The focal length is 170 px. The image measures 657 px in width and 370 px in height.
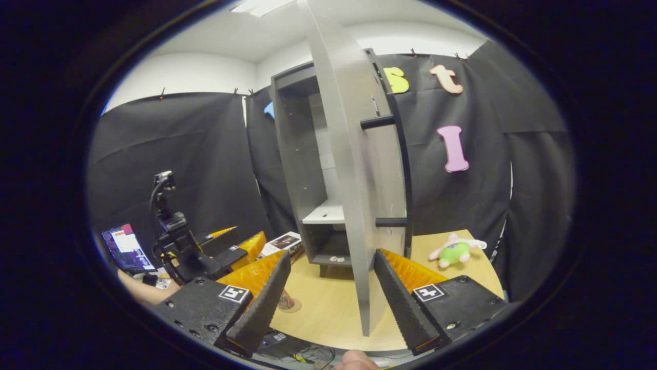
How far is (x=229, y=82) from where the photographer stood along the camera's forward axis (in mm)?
878

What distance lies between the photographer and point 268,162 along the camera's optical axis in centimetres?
100.9

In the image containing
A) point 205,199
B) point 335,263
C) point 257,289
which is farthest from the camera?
point 205,199

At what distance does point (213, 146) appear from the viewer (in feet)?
2.697

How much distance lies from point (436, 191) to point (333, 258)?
2.076ft

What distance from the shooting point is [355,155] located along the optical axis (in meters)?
0.107

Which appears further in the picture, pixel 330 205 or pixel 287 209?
pixel 287 209

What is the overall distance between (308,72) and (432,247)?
38.51 inches

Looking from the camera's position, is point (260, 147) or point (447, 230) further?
point (260, 147)

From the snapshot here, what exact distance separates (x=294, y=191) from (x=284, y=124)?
257 millimetres

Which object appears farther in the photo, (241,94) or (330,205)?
(241,94)

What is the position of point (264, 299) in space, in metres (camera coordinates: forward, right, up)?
(0.068, -0.038, -0.071)

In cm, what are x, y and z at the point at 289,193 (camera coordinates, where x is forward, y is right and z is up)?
(50.7, -12.9, -1.8)

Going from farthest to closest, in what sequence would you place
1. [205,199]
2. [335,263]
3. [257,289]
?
[205,199] > [335,263] > [257,289]

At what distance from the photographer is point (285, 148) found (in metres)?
0.493

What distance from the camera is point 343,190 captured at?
0.356 feet

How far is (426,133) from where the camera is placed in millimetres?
711

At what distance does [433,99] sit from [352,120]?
0.915m

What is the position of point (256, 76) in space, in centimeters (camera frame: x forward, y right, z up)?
(104.8, -66.6, 115.7)

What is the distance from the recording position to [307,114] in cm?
63.0

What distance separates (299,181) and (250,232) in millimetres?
689

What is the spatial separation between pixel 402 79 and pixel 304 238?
106.7cm

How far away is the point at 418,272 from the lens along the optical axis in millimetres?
92
